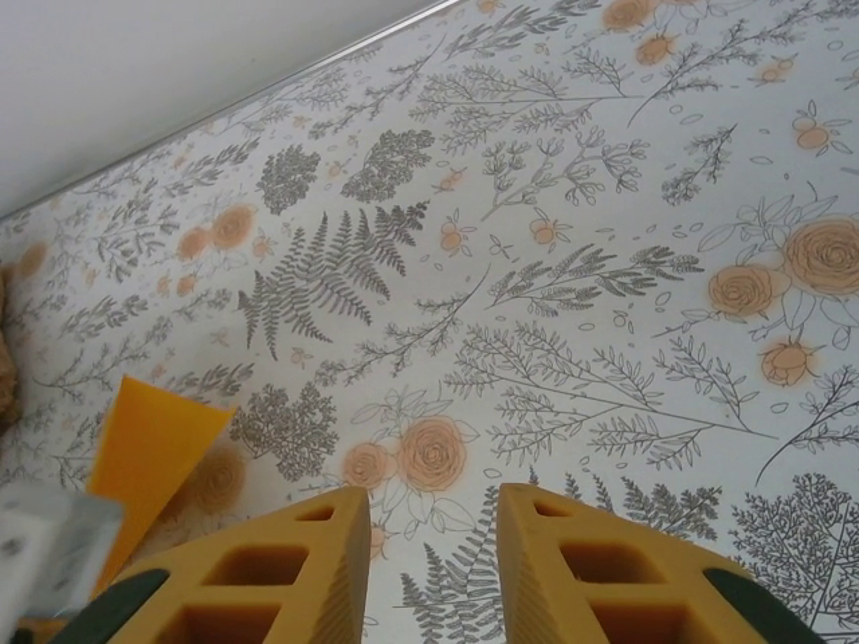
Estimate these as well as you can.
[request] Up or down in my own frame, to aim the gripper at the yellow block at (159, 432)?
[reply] Down
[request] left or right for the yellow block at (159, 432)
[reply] Left
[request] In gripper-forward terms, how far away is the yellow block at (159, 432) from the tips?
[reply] Roughly 8.1 inches
